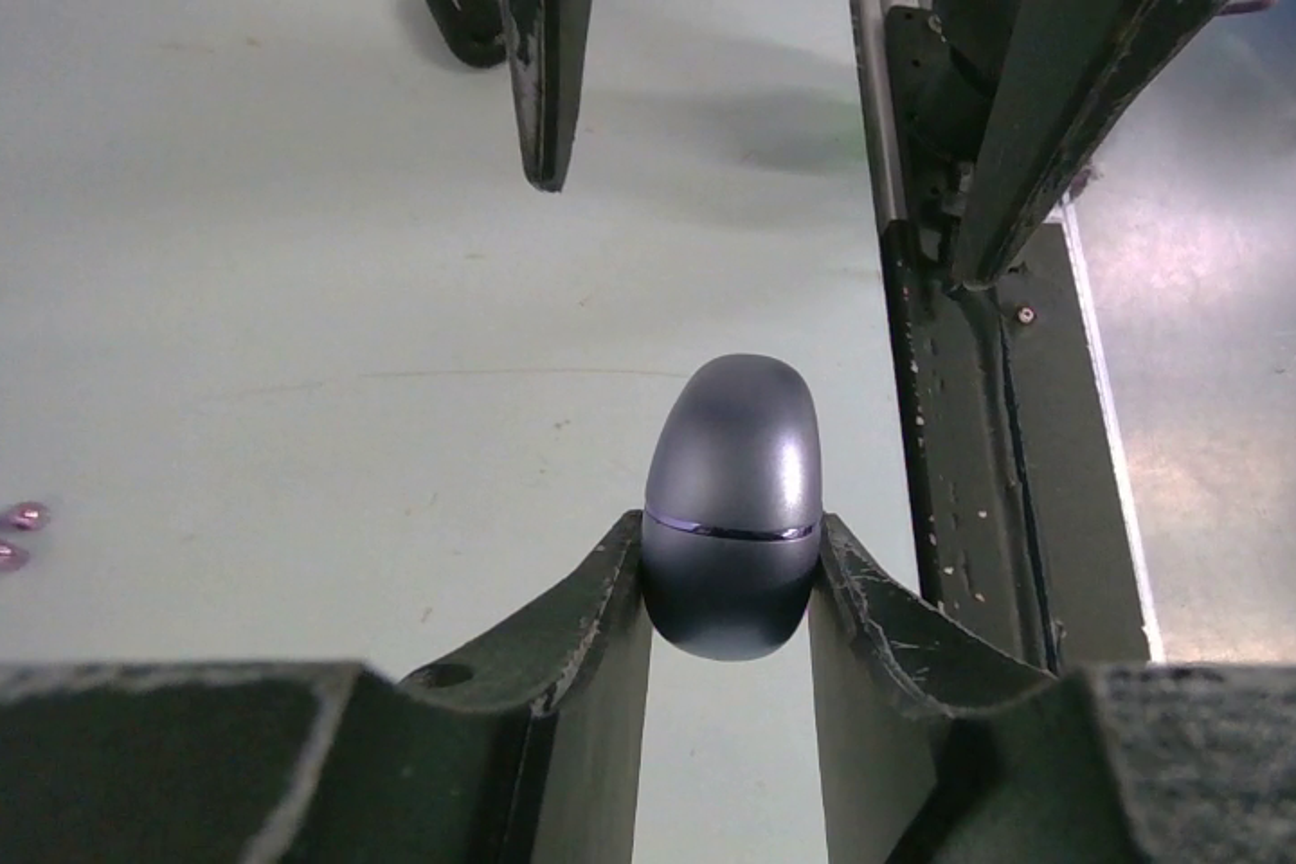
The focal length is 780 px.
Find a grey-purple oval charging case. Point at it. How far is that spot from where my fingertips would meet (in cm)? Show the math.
Where the fingertips would meet: at (737, 532), depth ~ 14.9 cm
Grey-purple oval charging case: at (733, 495), depth ~ 11.1 cm
Forward = object depth - fingertip depth = 11.1 - 14.9 = -3.8 cm
Right of the fingertips ~ 0.0 cm
Down from the fingertips ~ -1.0 cm
Straight-line distance = sqrt(forward**2 + right**2 + down**2) = sqrt((-3.8)**2 + 0.0**2 + (-1.0)**2) = 3.9 cm
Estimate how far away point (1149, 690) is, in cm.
3.3
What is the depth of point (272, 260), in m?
0.39
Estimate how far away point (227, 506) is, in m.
0.35
